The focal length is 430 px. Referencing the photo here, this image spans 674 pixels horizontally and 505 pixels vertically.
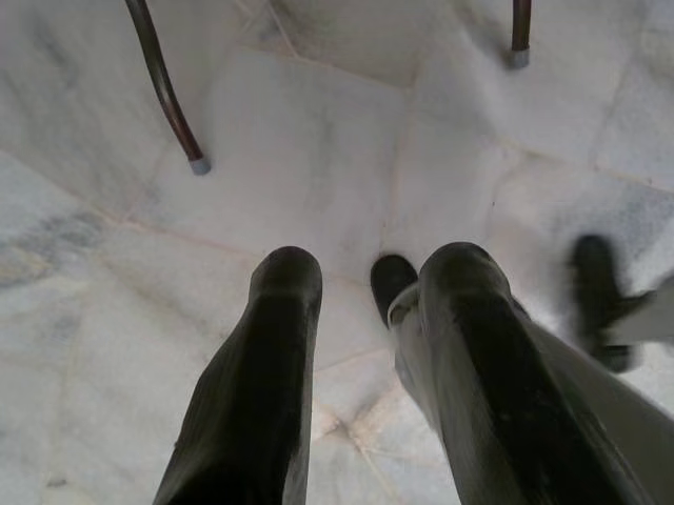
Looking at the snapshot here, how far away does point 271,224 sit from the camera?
0.602m

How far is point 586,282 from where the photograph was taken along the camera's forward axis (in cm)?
60.0

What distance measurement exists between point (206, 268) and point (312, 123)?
0.828ft

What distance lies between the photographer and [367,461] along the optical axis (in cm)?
62.6

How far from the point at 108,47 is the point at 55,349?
0.441 m

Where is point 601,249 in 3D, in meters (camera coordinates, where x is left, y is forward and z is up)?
(-0.365, 0.594, 0.005)

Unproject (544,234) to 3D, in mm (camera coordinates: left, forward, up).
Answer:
(-286, 598, 27)

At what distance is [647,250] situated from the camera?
595 mm

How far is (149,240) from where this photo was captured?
1.994 ft

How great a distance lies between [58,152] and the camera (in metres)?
0.602

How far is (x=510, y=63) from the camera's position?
580mm

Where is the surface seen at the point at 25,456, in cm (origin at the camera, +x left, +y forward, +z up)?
(47.5, 64.2, -30.6)

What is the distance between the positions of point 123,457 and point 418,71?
0.705 meters

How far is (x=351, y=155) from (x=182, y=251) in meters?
0.274

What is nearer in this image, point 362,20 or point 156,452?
point 362,20

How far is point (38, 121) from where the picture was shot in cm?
60.0

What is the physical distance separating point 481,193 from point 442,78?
0.166 metres

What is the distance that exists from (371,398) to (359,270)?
0.609 feet

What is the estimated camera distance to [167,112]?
515 millimetres
